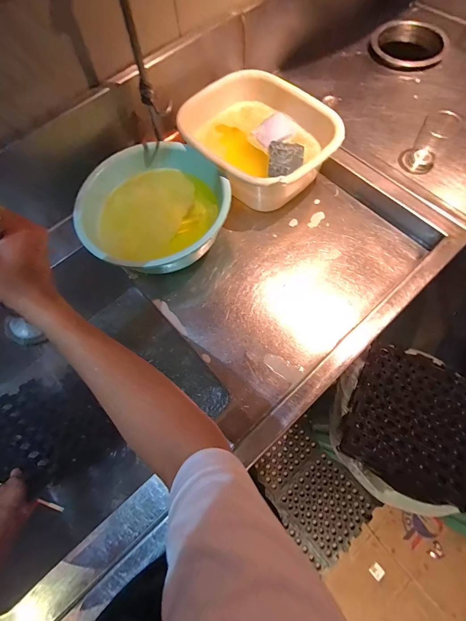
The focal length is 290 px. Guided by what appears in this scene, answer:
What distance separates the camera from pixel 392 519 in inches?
45.17

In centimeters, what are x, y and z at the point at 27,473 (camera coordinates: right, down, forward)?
(-43.8, 34.6, 61.9)

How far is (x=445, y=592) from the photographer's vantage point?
3.518 feet

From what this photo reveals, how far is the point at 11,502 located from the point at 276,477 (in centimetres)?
97.8

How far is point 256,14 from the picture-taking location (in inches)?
27.64

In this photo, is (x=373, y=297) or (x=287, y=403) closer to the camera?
(x=287, y=403)

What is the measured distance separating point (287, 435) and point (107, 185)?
3.782 ft

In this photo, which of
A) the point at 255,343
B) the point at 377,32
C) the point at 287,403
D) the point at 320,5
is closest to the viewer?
the point at 287,403

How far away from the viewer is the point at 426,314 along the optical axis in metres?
1.435

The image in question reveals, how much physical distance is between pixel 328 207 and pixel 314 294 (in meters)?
0.233

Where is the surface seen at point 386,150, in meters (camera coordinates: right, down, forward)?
(0.399, -0.416, 0.757)

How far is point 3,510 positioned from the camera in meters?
0.498

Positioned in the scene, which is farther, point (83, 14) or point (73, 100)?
point (73, 100)

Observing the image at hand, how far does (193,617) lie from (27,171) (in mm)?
791

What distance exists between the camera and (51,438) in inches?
27.84

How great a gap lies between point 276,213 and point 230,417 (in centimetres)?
48.4

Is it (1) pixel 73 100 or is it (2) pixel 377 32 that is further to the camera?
(2) pixel 377 32

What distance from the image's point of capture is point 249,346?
0.593 metres

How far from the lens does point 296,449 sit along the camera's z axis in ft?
4.087

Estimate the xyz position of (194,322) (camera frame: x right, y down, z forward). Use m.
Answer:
(-0.082, 0.026, 0.621)

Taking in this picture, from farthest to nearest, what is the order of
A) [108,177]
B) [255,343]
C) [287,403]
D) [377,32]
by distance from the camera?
1. [377,32]
2. [108,177]
3. [255,343]
4. [287,403]

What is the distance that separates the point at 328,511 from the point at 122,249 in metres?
1.239

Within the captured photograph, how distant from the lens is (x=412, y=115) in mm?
791
